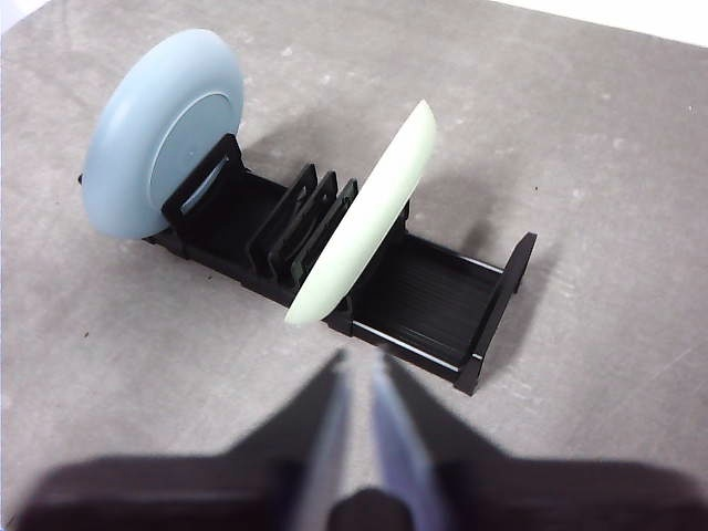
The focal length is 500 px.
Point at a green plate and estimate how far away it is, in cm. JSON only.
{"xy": [371, 211], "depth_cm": 29.3}
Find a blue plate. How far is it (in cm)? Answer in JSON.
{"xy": [156, 133], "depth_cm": 36.8}
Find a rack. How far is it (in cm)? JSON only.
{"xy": [441, 311], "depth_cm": 44.7}
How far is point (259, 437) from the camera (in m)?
0.085
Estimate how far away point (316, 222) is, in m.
0.446
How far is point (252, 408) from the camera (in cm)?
42.2
